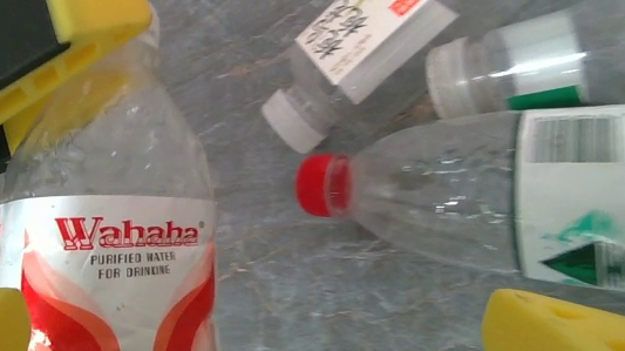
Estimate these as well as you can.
Prompt: If this picture were rotated 90 degrees counterclockwise, which of the green-and-white label at (x=571, y=148) or the bottle at (x=561, y=59) would be further left? Answer in JSON.
Response: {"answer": "the bottle"}

Prompt: To drag the green-and-white label at (x=571, y=148) away from the centre of the photo, which way should it be pulled, left or right? Answer in JSON.
Response: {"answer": "right"}

